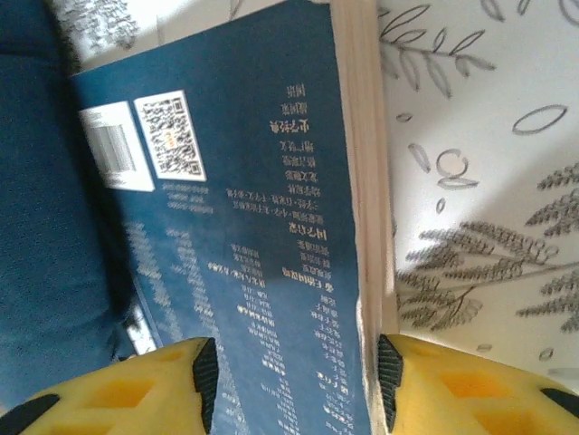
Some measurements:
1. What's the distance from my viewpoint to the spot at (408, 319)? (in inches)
3.8 in
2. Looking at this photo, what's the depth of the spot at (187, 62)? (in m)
0.097 m
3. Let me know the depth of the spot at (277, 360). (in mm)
127 mm
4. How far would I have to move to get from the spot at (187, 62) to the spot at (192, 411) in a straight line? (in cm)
8.7 cm
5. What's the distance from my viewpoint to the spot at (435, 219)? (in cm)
8.1 cm
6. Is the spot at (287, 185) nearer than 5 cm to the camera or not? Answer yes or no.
no
